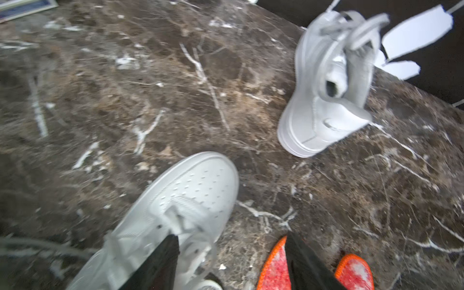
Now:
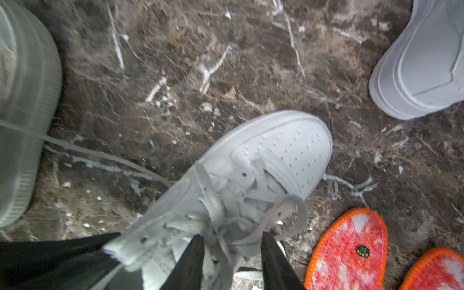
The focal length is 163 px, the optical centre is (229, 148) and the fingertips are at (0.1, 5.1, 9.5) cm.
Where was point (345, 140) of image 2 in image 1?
[267, 179]
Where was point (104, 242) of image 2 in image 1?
out of view
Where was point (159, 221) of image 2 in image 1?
out of view
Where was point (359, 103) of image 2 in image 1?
[273, 148]
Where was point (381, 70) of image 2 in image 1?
[282, 124]
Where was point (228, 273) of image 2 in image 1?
out of view
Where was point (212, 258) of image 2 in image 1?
out of view
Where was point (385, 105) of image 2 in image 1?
[289, 149]
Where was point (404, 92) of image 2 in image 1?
[296, 141]
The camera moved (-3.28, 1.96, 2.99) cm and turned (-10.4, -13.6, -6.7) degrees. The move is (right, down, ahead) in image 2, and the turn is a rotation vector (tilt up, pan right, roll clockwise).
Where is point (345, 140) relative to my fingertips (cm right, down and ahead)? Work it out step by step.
In image 1: (267, 179)
Lens distortion: small
Corrected for the turn = (267, 179) rotated by (10.4, 13.6, 6.7) degrees = (307, 157)
Disparity in x = 307 - 345 = -38 px
Pixels from centre = 307 - 229 = 78 px
Depth = (focal length * move right - pixels from centre * move ahead) / disparity = (163 * (-3.28) - 78 * 2.99) / (-38) = (-534.64 - 233.22) / (-38) = -767.86 / (-38) = 20.2 cm
Right of the camera = (x - centre x) * depth / focal length = (345 - 229) * 20.2 / 163 = 14.4 cm
Down from the camera = (y - centre y) * depth / focal length = (140 - 148) * 20.2 / 163 = -1.0 cm
From the fingertips = (right, down, depth) - fingertips = (14.4, -1.0, 20.2) - (0.1, 5.1, 9.5) = (14.3, -6.1, 10.7) cm
Between the fingers? no
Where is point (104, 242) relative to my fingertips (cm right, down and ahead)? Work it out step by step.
In image 1: out of view, so can't triangulate
Depth by eye ≈ 11.2 cm
Right of the camera ≈ -8.7 cm
Down from the camera ≈ 6.0 cm
From the fingertips = (right, down, depth) - fingertips = (-8.7, 6.0, 11.2) - (0.1, 5.1, 9.5) = (-8.8, 0.9, 1.7) cm
Between the fingers? no
